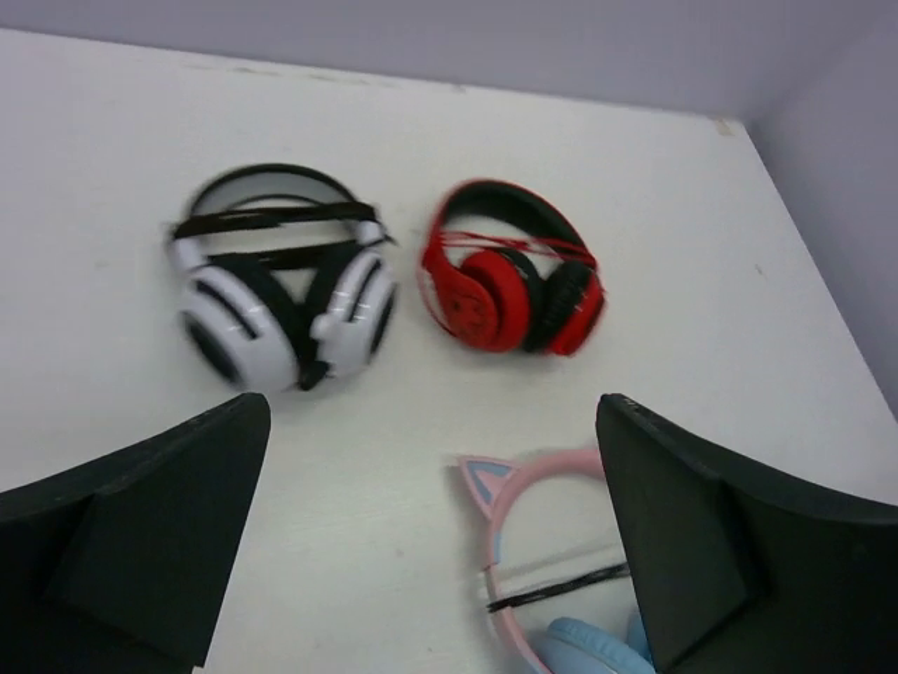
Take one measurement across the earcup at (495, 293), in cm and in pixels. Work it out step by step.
Actual size ≈ 8.2 cm
Edge pixels: (491, 249), (501, 352)
Size in the image = √((501 − 491)² + (352 − 249)²) = 103 px
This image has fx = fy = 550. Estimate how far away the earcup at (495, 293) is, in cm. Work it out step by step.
Distance = focal length × actual size ÷ size in the image = 550 × 8.2 ÷ 103 = 43.8 cm
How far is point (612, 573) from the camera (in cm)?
42.9
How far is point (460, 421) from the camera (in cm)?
44.5
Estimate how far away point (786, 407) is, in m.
0.56
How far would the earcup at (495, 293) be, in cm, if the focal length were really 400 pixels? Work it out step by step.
Distance = focal length × actual size ÷ size in the image = 400 × 8.2 ÷ 103 = 31.8 cm
